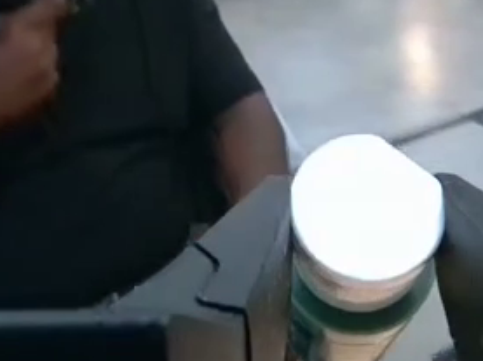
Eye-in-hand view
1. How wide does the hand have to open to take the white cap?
2.6 cm
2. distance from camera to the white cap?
9.8 cm
